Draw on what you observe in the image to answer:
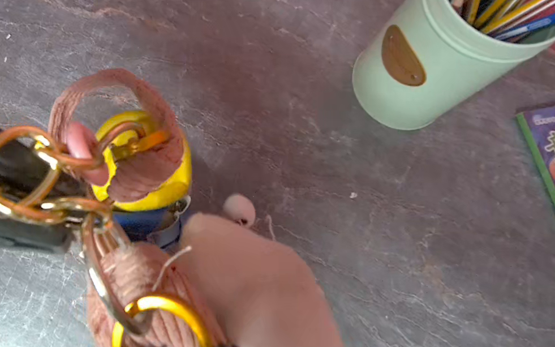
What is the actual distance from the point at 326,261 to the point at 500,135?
0.24m

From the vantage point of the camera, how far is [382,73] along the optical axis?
411 mm

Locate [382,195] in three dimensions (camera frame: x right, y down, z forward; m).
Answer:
(0.103, 0.020, 0.444)

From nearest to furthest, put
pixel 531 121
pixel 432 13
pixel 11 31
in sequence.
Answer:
pixel 432 13
pixel 11 31
pixel 531 121

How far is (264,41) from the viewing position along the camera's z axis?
457 millimetres

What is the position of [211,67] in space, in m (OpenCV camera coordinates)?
(-0.078, -0.115, 0.433)

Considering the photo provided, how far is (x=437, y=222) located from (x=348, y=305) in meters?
0.13

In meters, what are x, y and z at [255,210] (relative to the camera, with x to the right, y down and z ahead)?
(-0.027, 0.036, 0.406)

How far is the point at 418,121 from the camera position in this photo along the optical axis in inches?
17.59

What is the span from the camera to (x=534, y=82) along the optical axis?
20.48 inches

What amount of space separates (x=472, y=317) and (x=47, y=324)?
409 millimetres

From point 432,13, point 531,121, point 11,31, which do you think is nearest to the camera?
point 432,13

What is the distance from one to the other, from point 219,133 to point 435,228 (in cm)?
24.0

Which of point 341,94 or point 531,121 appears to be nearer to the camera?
point 341,94

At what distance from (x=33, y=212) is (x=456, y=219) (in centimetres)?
44.5

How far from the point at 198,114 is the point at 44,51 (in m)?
0.20

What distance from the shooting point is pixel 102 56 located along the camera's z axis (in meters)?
0.41

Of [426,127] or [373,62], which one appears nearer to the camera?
[373,62]

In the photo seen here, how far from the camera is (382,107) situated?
1.453ft

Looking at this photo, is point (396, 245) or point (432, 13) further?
point (396, 245)

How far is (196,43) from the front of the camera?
43.6 cm

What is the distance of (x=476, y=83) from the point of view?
0.38m

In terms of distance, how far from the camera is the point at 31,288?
0.33 meters
